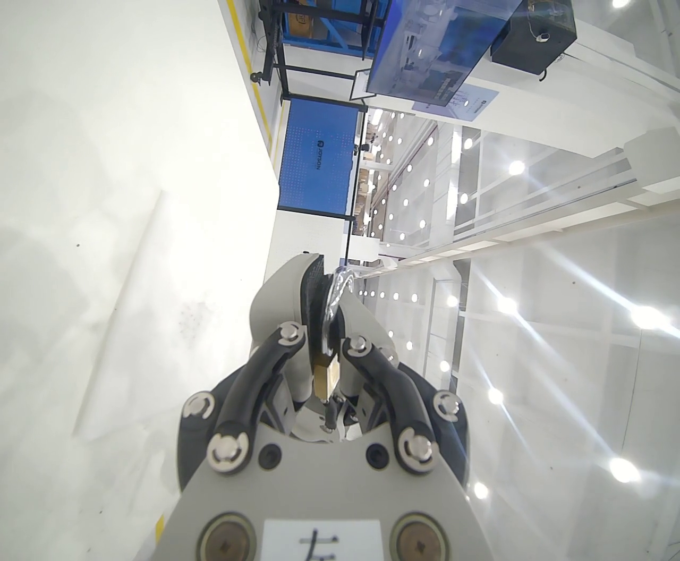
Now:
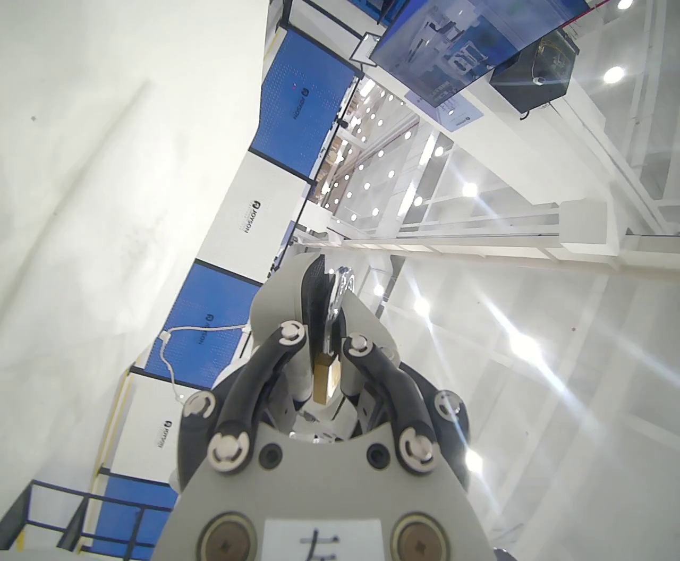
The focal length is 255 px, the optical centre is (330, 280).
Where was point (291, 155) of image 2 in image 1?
[324, 201]
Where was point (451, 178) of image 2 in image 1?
[492, 164]
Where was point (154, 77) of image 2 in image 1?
[164, 188]
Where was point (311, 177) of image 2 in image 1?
[347, 214]
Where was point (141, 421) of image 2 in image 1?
hidden
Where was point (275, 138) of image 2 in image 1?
[306, 192]
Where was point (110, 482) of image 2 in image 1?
hidden
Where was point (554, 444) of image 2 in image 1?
out of view
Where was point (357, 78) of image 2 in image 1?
[362, 113]
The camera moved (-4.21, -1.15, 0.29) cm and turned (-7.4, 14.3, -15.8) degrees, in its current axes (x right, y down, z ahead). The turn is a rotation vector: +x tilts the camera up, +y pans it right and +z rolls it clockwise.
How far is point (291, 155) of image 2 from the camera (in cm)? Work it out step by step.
In image 1: (324, 201)
Lens distortion: small
Without the rotation = (324, 201) rotated by (7.4, -14.3, 15.8) degrees = (286, 153)
Parallax in x = 286 - 291 = -5 px, too small to triangulate
Depth by eye ≈ 284.3 cm
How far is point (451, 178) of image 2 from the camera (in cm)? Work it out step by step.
In image 1: (492, 164)
Lens distortion: small
Without the rotation = (492, 164) rotated by (7.4, -14.3, 15.8) degrees = (447, 178)
Parallax in x = 447 - 451 = -4 px, too small to triangulate
Depth by eye ≈ 468.1 cm
